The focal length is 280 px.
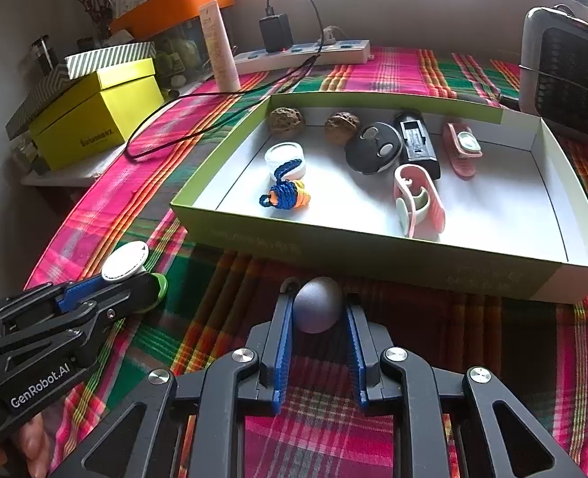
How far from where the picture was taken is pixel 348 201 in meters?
0.17

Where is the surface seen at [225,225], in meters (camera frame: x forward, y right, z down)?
(0.143, -0.036, -0.007)

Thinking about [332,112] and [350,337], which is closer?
[350,337]

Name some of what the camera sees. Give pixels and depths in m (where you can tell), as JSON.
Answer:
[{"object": "grey egg-shaped ball", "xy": [317, 304], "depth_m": 0.109}, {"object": "shallow green-sided box", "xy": [363, 250], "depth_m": 0.116}, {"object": "small grey heater", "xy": [568, 73]}]

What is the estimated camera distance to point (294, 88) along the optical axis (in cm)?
31.6

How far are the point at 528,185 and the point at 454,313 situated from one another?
4.79 inches

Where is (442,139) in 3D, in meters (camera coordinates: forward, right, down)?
(0.190, 0.118, -0.080)

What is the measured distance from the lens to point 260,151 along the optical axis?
0.23m

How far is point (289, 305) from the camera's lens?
11.0 centimetres

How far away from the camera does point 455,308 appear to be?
114 millimetres

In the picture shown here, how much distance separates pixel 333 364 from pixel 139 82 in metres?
0.49

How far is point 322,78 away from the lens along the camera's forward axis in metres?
0.32

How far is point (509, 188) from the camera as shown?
0.15m

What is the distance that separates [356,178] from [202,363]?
0.15m

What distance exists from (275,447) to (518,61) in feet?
2.27

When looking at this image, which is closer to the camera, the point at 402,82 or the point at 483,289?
the point at 483,289

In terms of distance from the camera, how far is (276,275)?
0.15m

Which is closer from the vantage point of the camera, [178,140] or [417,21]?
[178,140]
